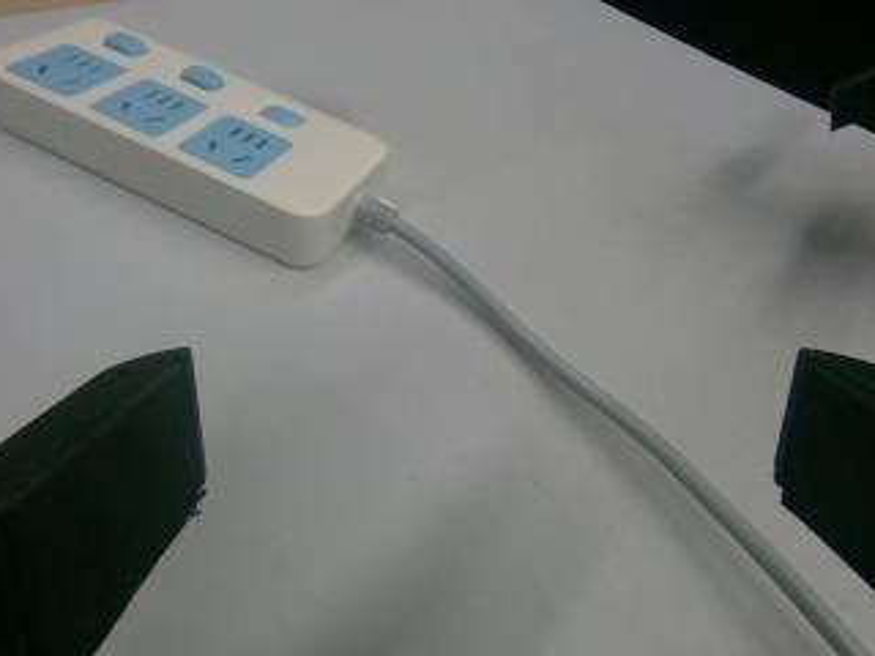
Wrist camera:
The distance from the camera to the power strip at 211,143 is 0.239 m.
